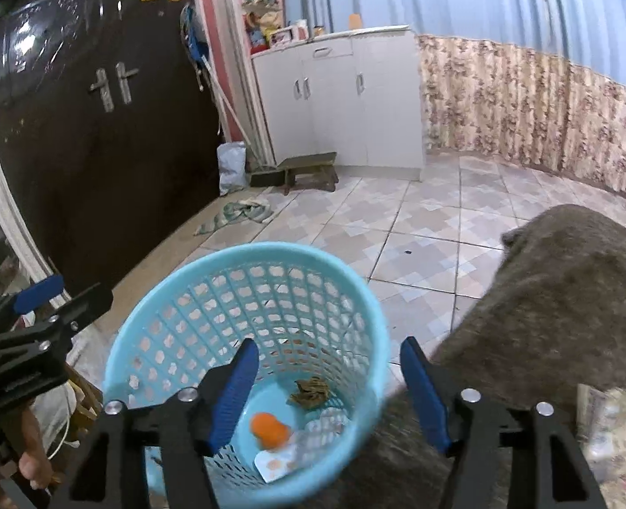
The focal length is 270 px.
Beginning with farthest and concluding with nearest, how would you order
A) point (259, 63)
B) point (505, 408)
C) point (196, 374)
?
point (259, 63)
point (196, 374)
point (505, 408)

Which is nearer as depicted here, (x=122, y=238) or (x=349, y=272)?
(x=349, y=272)

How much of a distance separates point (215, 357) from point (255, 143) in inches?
67.04

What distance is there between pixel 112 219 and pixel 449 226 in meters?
1.697

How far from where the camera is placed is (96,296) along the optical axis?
0.122 metres

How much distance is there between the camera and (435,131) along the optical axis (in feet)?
5.833

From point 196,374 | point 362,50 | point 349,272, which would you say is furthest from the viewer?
point 362,50

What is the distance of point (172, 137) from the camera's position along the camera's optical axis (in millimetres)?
1406

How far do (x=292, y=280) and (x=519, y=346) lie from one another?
0.220m

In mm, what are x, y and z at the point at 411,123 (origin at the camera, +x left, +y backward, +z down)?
(-535, -1327, -731)

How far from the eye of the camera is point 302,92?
143.9cm

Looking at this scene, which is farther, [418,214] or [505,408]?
[418,214]

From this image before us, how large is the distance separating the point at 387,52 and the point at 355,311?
4.773 feet

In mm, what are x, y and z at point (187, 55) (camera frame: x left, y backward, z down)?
(815, -1265, -1270)

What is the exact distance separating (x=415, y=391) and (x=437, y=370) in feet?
0.037

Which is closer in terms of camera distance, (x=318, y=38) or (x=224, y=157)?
(x=318, y=38)

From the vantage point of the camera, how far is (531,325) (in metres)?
0.142

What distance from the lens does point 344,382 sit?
30.8cm

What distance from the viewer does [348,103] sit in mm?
1381

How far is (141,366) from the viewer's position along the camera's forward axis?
222 mm

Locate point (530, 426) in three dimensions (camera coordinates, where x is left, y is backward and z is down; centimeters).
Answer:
(-6.2, -4.7, 4.8)

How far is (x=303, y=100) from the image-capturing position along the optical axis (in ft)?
4.833

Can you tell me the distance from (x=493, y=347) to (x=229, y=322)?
11.26 inches
